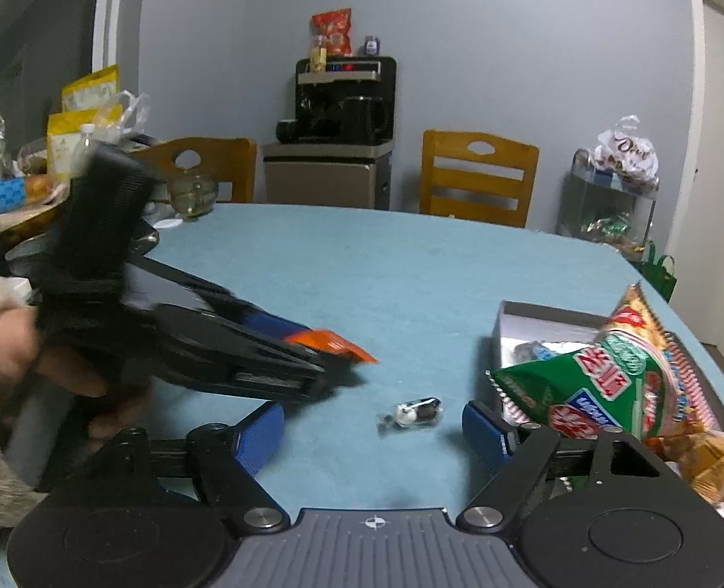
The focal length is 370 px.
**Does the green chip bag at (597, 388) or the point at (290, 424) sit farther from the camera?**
the point at (290, 424)

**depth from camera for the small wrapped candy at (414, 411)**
23.1 cm

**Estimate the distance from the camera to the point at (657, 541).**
3.4 cm

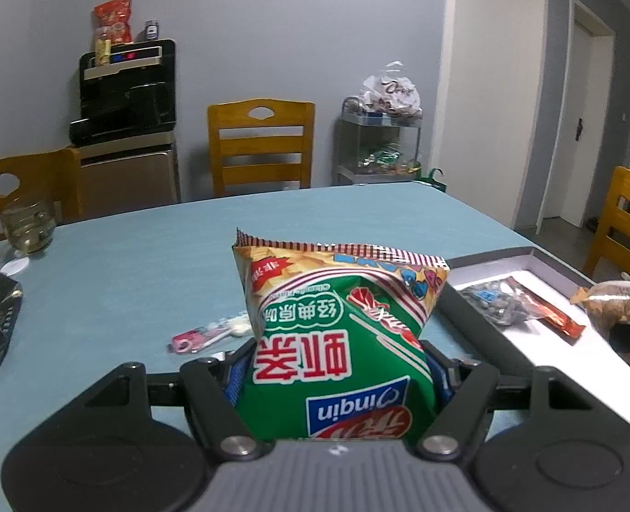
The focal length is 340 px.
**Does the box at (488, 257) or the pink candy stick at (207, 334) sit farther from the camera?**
the box

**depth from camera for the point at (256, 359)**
10.5 cm

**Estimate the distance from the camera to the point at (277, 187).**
152.7 cm

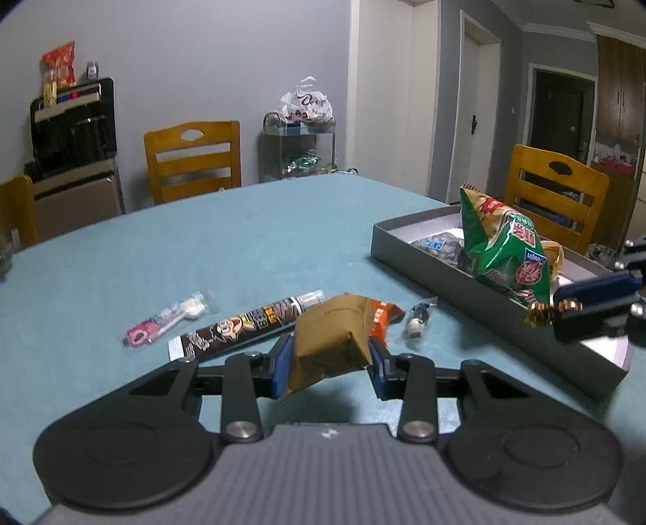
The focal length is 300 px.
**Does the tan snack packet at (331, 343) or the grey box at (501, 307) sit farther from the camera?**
the grey box

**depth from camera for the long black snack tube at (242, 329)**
21.1 cm

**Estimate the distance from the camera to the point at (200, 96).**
116.5 cm

